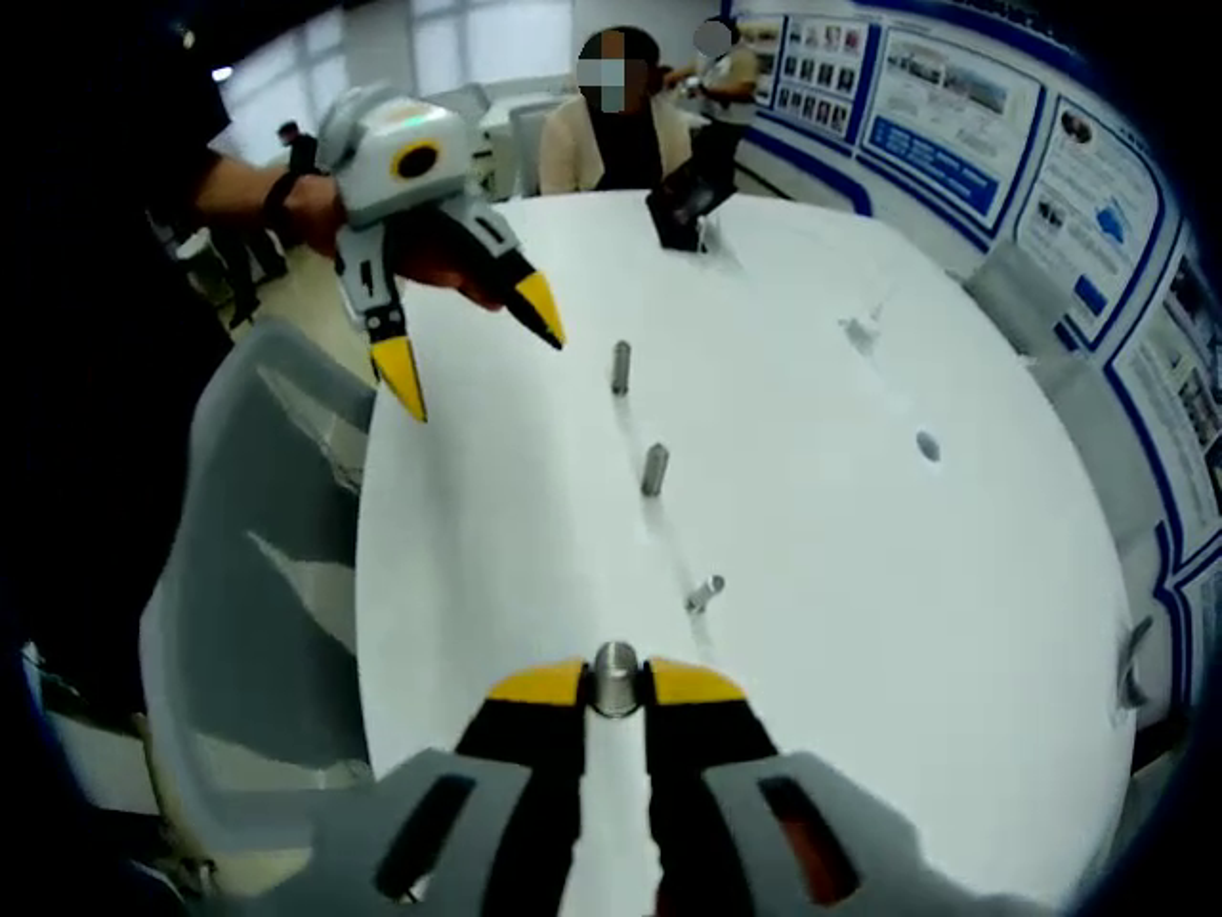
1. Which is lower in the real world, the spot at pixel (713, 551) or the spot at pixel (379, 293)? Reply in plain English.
The spot at pixel (713, 551) is lower.
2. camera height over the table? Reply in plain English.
The camera is at 284 mm.
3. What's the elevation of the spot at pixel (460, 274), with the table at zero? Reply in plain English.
It's 157 mm up.
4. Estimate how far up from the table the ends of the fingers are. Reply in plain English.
I'd estimate 145 mm.
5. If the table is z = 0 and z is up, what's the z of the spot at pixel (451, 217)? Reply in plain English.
It's 196 mm up.
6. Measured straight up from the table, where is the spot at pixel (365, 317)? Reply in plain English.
It's 178 mm up.
